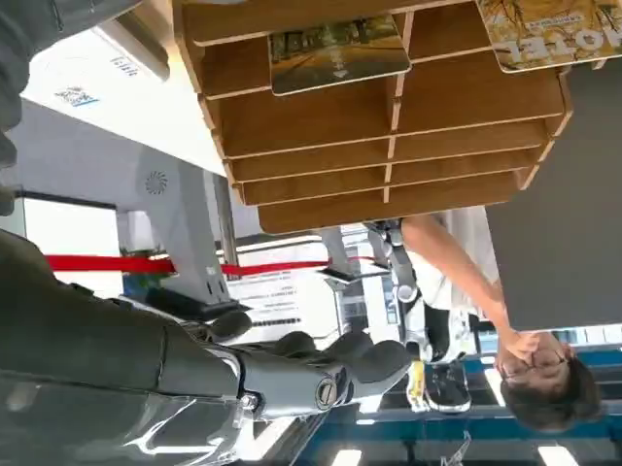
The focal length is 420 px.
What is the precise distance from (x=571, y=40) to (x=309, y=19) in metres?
0.104

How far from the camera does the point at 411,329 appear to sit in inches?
77.00

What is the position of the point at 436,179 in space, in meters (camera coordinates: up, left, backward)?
(0.037, -0.085, -0.288)

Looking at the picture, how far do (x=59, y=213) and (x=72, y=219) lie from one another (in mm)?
114

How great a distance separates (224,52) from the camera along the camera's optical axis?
21.1 centimetres

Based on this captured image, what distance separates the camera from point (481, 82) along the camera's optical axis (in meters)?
0.247

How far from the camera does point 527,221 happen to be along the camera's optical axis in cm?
37.5

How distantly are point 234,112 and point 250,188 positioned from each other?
0.057 m

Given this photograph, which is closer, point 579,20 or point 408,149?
point 579,20

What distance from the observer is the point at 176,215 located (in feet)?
4.915

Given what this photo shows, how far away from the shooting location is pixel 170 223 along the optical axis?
150.0cm

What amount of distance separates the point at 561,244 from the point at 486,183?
113mm

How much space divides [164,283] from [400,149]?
1.385 meters

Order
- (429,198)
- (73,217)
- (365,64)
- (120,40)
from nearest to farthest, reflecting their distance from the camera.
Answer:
(365,64) < (120,40) < (429,198) < (73,217)

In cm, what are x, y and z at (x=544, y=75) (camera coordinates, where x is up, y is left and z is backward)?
(9.1, -13.5, -24.6)

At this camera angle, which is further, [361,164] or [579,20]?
[361,164]

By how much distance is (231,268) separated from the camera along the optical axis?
1998mm

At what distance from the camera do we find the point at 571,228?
0.368m

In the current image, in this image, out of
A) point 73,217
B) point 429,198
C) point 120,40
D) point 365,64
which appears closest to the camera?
point 365,64

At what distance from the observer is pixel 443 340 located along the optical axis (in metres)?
2.034

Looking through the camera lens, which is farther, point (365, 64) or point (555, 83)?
point (555, 83)

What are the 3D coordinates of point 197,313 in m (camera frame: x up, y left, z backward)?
(-0.271, 0.383, -1.406)

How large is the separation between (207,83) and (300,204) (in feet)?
0.412
